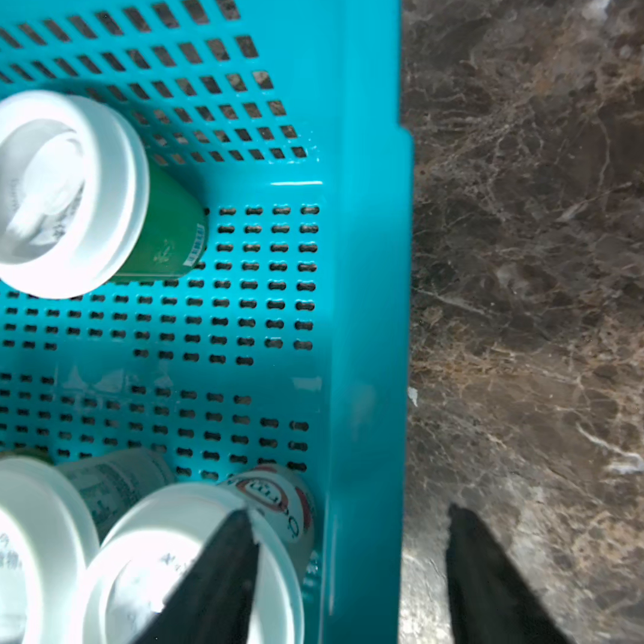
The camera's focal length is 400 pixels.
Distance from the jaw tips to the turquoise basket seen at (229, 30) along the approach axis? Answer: 0.088 m
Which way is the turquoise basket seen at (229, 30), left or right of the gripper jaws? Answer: Left
